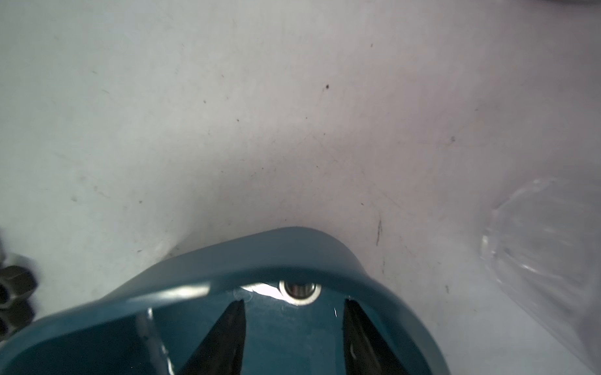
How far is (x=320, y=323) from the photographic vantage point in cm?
13.3

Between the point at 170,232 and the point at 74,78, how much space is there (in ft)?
0.31

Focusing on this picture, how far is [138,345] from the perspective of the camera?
0.14 metres

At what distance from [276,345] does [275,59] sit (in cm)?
15.6

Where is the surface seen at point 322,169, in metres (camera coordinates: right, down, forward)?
(0.012, -0.009, 0.122)

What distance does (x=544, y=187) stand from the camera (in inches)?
4.70

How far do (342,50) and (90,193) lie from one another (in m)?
0.16

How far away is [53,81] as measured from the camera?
0.12m

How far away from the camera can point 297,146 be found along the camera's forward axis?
12.1cm

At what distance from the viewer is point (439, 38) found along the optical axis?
111 mm

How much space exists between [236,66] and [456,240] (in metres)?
0.15

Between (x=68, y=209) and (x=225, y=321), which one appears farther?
(x=68, y=209)

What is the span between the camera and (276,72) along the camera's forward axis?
0.12 m

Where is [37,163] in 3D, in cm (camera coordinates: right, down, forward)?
(-15.5, -1.3, 12.6)

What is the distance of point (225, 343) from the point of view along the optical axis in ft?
0.23

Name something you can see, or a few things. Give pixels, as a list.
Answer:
- clear glass [559, 257]
- wall [260, 260]

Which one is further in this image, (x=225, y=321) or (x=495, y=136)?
(x=495, y=136)
